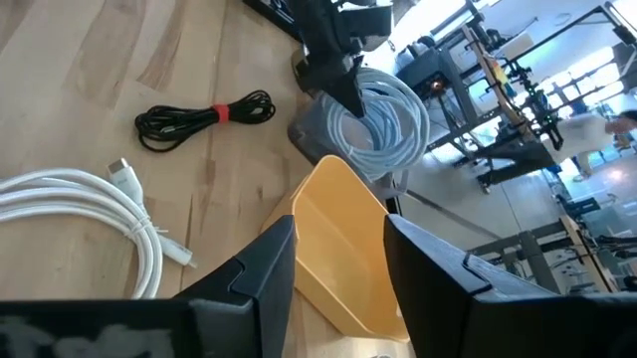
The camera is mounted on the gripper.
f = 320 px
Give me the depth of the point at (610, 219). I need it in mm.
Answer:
3785 millimetres
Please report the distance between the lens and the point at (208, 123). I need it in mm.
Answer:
367 millimetres
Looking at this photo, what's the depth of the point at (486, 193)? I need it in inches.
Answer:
159.7 inches
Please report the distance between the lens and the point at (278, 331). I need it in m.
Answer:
0.079 metres
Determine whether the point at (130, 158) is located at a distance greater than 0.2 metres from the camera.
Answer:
yes
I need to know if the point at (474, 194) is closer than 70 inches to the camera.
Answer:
no
